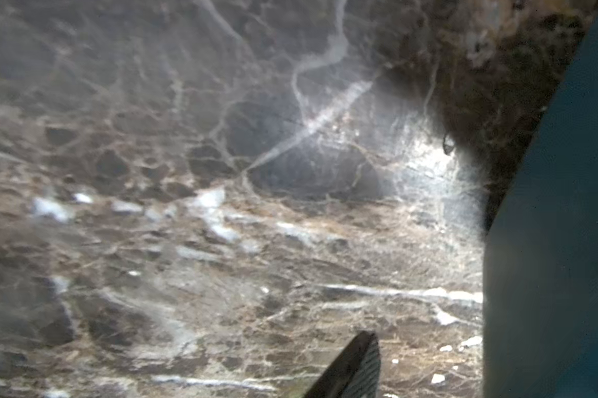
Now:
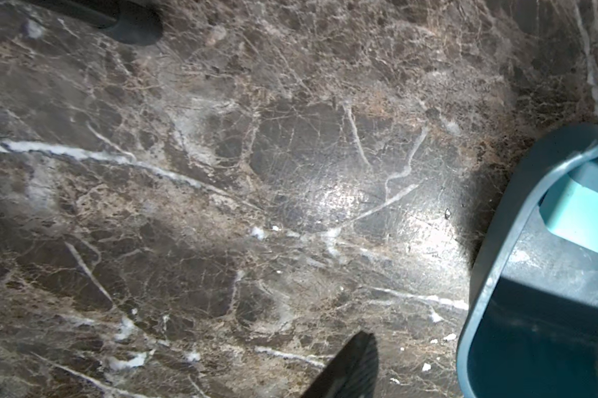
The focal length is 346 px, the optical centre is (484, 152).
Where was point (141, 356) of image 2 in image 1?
out of view
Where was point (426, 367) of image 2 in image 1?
[438, 379]
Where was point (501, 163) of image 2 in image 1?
[573, 14]
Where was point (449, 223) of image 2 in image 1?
[454, 163]
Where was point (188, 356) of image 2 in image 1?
[47, 395]
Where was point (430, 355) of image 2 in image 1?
[443, 365]
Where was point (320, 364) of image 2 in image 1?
[269, 386]
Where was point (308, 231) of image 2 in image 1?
[156, 198]
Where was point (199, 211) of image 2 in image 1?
out of view
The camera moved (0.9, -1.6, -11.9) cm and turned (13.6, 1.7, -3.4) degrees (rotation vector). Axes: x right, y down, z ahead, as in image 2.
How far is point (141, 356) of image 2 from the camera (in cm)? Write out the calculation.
In image 1: out of view, so can't triangulate
Depth ≈ 22.7 cm
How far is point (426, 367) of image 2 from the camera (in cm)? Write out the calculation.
In image 1: (438, 379)
Lens distortion: small, but non-square pixels can throw off triangulation
Depth ≈ 25.0 cm
